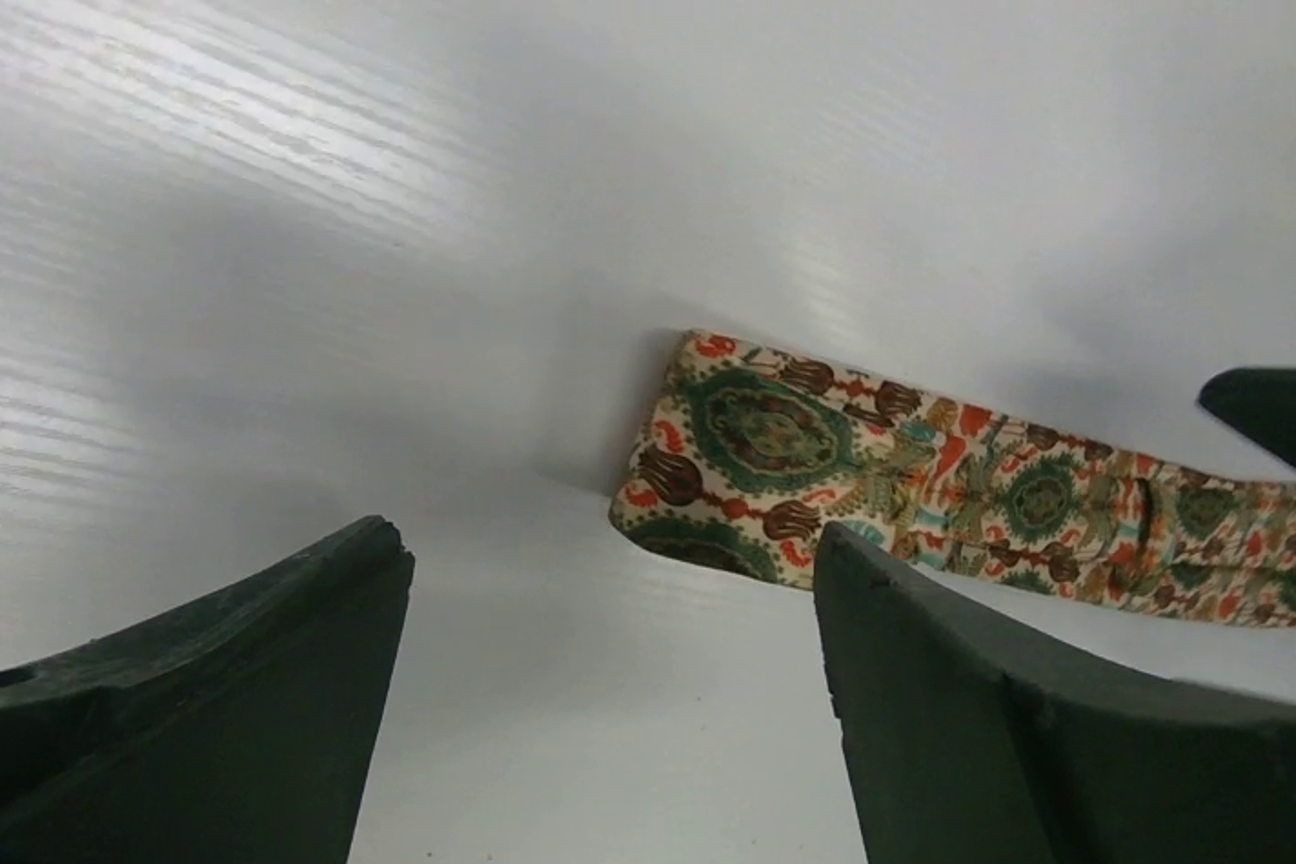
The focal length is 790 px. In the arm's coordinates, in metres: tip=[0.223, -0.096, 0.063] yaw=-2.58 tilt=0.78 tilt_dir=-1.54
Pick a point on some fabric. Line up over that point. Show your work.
Fabric: pixel (789, 444)
Spot straight below the gripper: (517, 464)
Error right in the picture: about 0.056 m
Error up in the picture: about 0.008 m
Picture right, in the arm's axes = (cos(yaw), sin(yaw)) = (cos(-2.58), sin(-2.58)) = (-0.846, -0.533)
Picture up, in the arm's axes = (-sin(yaw), cos(yaw)) = (0.533, -0.846)
Move = error right * picture right + error up * picture up = 0.056 * (-0.846, -0.533) + 0.008 * (0.533, -0.846) = (-0.043, -0.037) m
Goal = tip + move = (0.223, -0.096) + (-0.043, -0.037) = (0.180, -0.133) m
Distance to move = sqrt((-0.043)^2 + (-0.037)^2) = 0.057 m
Lined up already (within 0.02 m)? 0.057 >= 0.02, so no
